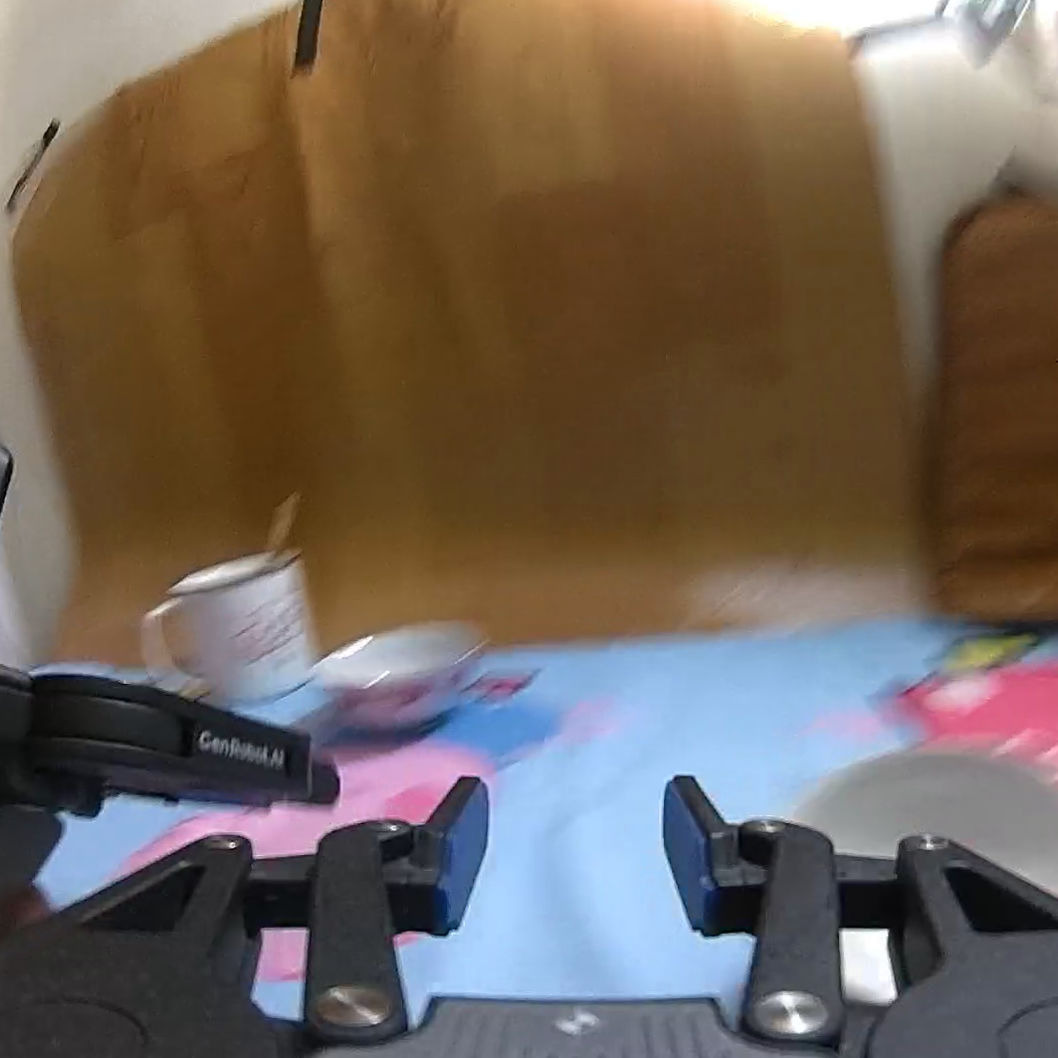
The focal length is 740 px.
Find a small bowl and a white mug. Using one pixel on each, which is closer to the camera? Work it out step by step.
Small bowl: pixel (390, 682), depth ~ 36.1 cm
White mug: pixel (241, 614), depth ~ 46.1 cm
Comparison: 36.1 < 46.1
Closer: small bowl
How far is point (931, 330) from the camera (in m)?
0.441
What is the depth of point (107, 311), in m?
0.539
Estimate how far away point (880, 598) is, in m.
0.487
